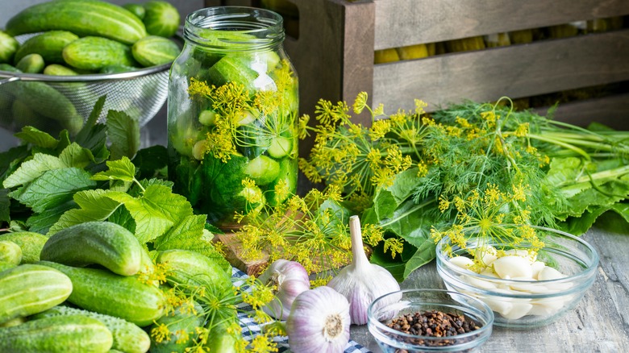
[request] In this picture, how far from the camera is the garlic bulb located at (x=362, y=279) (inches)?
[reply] ~36.9 in
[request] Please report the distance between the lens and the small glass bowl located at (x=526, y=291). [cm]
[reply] ~92.3 cm
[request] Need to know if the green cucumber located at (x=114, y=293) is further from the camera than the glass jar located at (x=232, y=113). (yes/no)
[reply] no
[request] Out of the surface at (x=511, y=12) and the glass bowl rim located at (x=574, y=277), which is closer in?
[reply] the glass bowl rim located at (x=574, y=277)
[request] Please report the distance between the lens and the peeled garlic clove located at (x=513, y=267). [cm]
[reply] ~94.1 cm
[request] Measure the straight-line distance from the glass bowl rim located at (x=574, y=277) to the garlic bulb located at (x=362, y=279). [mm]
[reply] ~165 mm
